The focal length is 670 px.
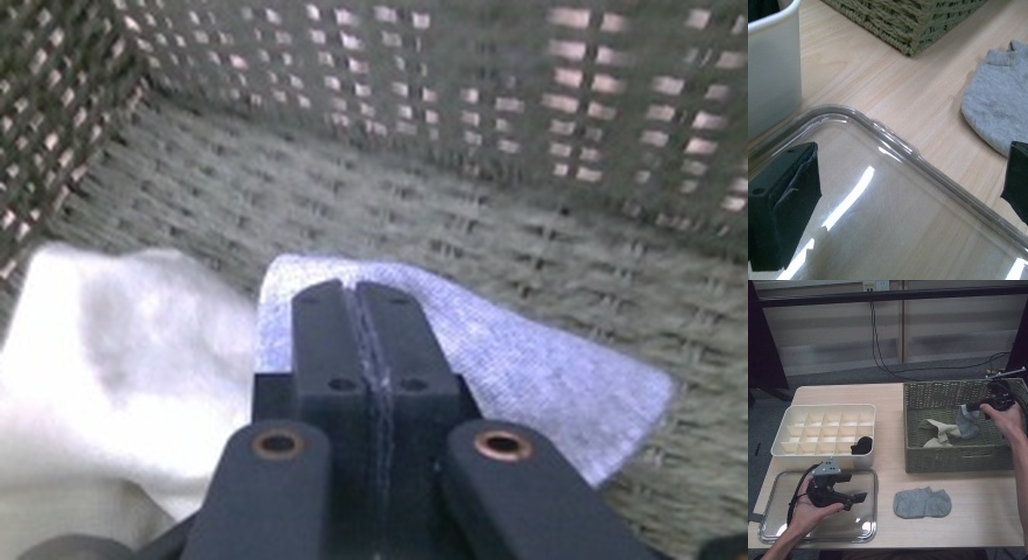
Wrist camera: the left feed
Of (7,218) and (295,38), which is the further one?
(7,218)

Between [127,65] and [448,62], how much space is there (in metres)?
0.150

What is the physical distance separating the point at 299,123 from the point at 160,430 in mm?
148

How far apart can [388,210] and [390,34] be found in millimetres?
60

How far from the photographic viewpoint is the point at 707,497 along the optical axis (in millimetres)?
183

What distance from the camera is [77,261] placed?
18.4 centimetres

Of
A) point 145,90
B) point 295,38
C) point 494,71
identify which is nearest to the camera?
point 494,71

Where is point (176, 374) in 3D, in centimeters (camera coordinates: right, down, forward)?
(-5.3, 2.6, 17.3)

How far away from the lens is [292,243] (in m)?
0.240

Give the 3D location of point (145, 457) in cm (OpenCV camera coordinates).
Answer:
(-5.5, 4.3, 15.5)

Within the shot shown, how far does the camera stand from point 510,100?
0.675 ft

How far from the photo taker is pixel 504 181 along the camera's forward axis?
234mm

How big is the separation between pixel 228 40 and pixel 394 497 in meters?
0.206

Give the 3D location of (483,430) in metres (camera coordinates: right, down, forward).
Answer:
(0.012, 0.017, 0.077)

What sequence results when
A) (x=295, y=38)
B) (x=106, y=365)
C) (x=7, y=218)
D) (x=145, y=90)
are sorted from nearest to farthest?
(x=106, y=365) < (x=295, y=38) < (x=7, y=218) < (x=145, y=90)

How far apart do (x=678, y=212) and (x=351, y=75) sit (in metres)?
0.112

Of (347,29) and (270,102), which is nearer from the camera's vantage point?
(347,29)

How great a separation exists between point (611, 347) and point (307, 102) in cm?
13.9

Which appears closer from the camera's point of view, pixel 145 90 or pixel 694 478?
pixel 694 478

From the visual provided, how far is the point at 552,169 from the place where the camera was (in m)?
0.223

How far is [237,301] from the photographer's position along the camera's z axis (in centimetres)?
20.8

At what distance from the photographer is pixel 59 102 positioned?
0.251 m

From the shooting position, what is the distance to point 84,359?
16.3 cm
